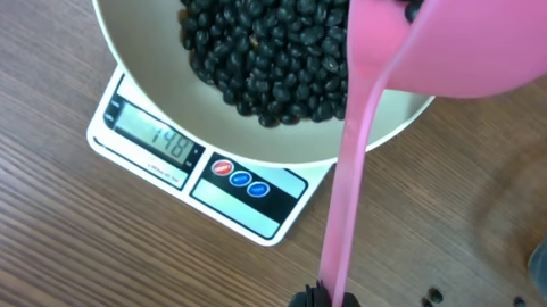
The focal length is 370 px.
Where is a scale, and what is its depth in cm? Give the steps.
Position in the image: (253, 197)
Endpoints: (95, 112), (301, 209)
Span in pixels = sqrt((301 - 95)**2 + (209 - 112)**2) = 228 px
Physical span ~ 15.3 cm
Distance from the camera = focal length * physical span / span in pixels = 370 * 15.3 / 228 = 24.8 cm
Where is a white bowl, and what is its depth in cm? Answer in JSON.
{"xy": [139, 7], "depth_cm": 17.8}
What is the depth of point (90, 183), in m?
0.27
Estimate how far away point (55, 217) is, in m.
0.27
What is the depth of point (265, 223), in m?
0.27
